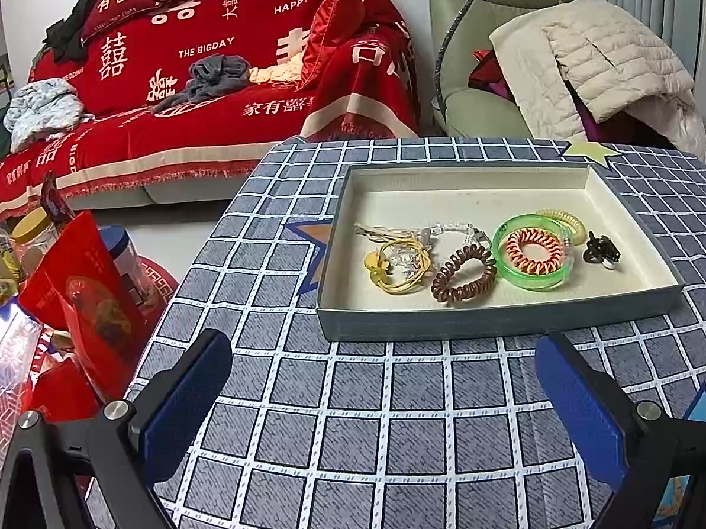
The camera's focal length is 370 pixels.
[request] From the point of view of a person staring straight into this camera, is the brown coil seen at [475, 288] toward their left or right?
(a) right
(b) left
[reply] b
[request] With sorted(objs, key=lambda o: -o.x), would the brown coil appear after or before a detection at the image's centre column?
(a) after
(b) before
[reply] b
